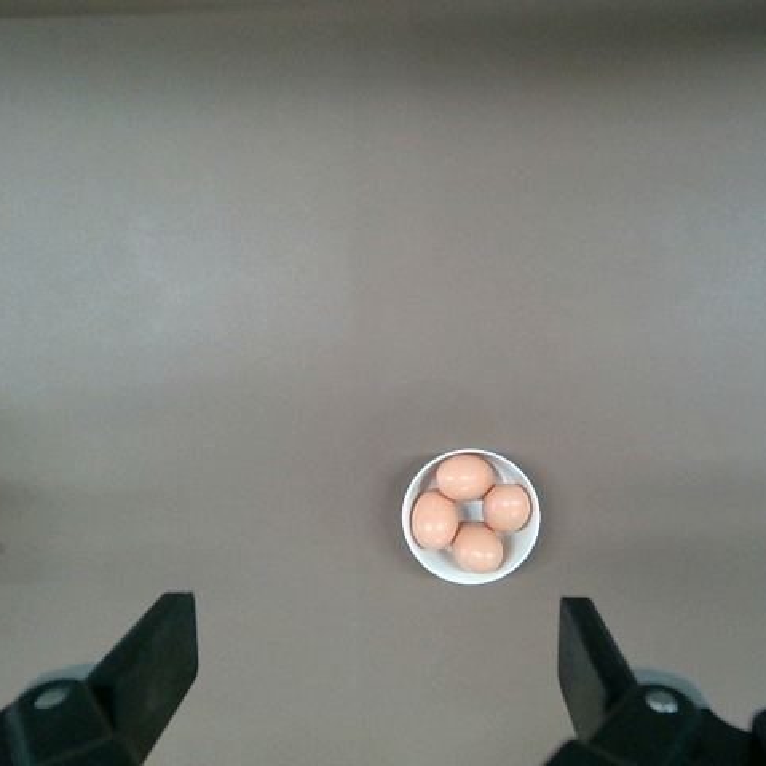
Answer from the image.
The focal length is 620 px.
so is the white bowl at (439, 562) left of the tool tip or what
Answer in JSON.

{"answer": false}

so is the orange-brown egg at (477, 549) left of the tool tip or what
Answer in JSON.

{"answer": false}

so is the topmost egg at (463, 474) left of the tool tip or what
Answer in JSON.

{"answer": false}

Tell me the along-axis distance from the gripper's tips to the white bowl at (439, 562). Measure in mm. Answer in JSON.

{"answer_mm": 365}

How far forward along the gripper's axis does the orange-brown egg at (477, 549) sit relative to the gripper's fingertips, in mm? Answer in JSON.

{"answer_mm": 351}

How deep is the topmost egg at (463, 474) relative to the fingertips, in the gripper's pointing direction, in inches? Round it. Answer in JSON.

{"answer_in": 14}

